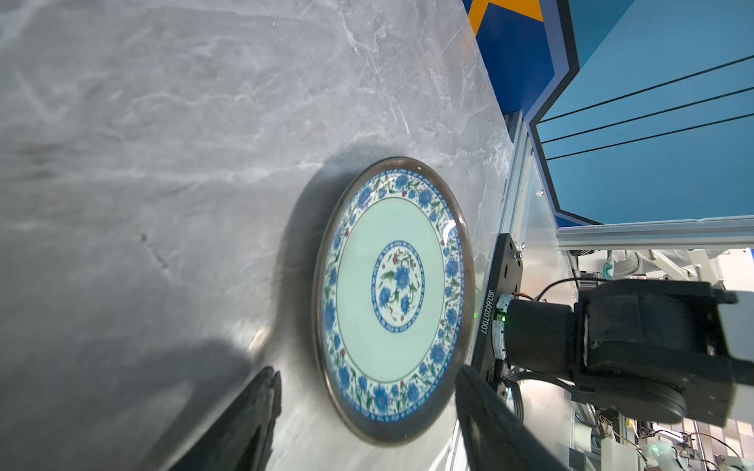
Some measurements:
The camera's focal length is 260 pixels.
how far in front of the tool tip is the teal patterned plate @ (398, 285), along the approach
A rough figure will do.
3 in.
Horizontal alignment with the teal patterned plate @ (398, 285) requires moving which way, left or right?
Right.
